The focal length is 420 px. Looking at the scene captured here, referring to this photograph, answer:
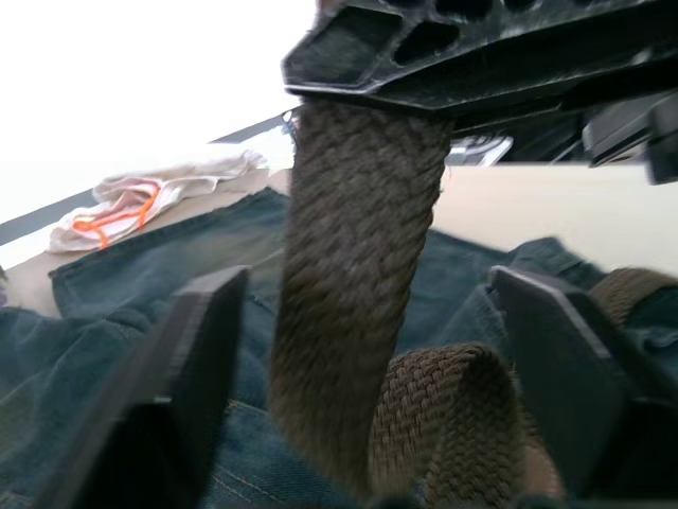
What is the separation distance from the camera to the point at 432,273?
0.330m

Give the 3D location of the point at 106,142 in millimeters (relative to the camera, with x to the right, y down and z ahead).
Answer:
(-428, -212, 768)

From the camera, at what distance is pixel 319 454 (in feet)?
0.324

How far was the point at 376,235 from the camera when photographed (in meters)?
0.090

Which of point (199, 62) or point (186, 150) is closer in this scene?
point (186, 150)

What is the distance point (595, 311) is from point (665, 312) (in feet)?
0.660

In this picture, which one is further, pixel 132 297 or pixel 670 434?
pixel 132 297

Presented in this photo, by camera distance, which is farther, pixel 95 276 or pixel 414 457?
pixel 95 276

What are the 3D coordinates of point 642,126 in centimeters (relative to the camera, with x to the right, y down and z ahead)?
(9.1, -3.9, 12.2)

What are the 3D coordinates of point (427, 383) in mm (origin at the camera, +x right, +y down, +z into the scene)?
(26, 36, 120)

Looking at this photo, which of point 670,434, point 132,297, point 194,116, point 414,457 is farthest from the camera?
point 194,116

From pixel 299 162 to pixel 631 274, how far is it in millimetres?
229

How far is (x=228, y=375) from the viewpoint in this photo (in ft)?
0.298

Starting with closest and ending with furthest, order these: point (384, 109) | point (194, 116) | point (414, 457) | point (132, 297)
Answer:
point (384, 109)
point (414, 457)
point (132, 297)
point (194, 116)

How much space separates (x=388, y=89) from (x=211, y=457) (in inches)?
3.00

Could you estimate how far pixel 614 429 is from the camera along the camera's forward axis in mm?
62

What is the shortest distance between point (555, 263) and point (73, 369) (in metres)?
0.324

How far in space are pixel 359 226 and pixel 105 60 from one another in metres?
0.878

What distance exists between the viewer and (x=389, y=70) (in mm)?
77

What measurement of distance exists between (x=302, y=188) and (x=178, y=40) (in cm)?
97.4

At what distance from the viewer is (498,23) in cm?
6.6

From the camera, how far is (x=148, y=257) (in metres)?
0.435

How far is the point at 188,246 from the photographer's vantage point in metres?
0.452
